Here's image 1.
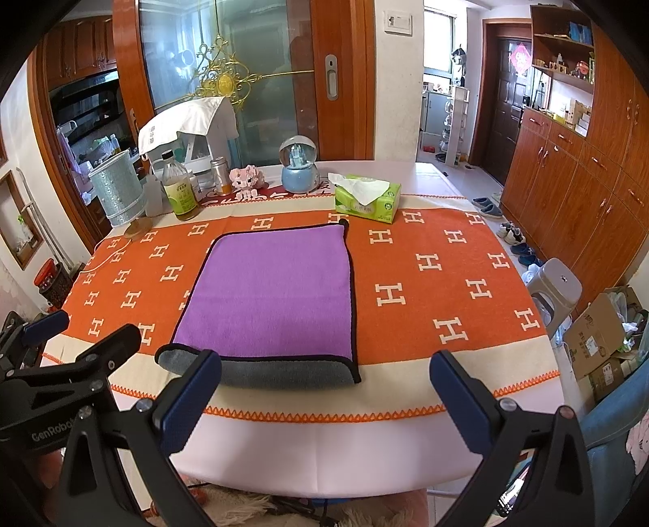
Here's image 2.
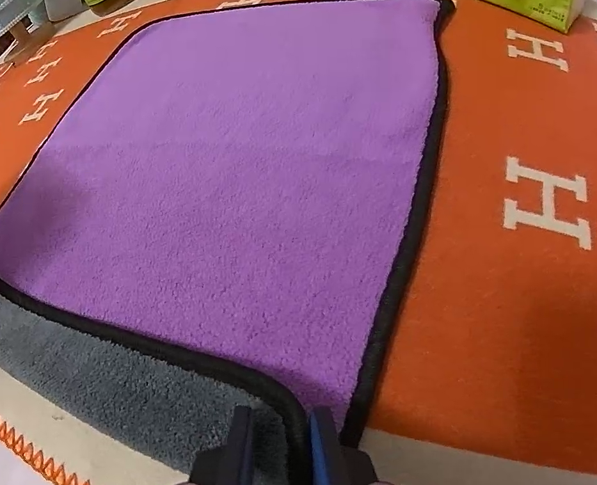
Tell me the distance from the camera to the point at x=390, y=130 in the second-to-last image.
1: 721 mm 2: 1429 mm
1
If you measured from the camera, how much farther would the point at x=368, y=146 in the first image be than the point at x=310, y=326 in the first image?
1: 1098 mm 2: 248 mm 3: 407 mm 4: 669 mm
3
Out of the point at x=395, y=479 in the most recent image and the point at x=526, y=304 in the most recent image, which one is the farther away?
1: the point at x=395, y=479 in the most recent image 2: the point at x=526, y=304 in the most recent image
2
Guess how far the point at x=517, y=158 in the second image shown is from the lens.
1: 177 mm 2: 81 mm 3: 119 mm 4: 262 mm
1
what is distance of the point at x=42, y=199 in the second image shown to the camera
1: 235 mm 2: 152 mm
1
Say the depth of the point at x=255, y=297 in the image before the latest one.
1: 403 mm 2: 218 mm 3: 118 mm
1
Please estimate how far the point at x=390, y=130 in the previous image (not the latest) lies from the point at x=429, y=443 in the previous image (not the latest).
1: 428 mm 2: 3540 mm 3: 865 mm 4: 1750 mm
3
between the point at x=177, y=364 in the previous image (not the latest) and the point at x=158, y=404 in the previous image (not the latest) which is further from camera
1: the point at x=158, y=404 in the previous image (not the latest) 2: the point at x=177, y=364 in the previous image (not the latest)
2
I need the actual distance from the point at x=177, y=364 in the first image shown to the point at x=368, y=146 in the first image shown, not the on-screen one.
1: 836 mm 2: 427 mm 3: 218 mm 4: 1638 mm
1
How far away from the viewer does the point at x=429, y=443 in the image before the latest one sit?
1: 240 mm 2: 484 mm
1
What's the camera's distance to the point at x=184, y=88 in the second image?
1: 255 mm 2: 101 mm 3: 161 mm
1
